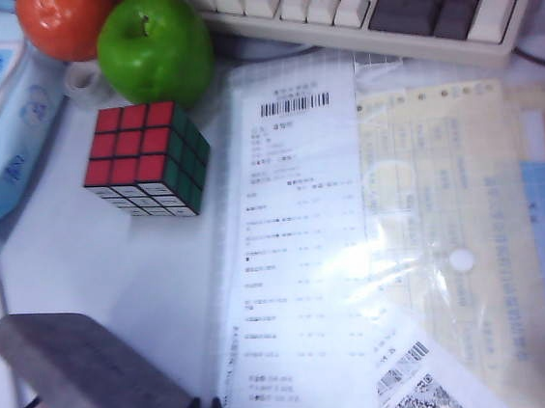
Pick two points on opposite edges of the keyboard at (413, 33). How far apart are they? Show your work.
Actual size ≈ 19.1 cm
Edges: (227, 33), (517, 33)
Apparent size = 517 − 227 = 290 px
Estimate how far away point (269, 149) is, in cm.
30.2
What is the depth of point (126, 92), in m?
0.308
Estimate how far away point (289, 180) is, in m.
0.289
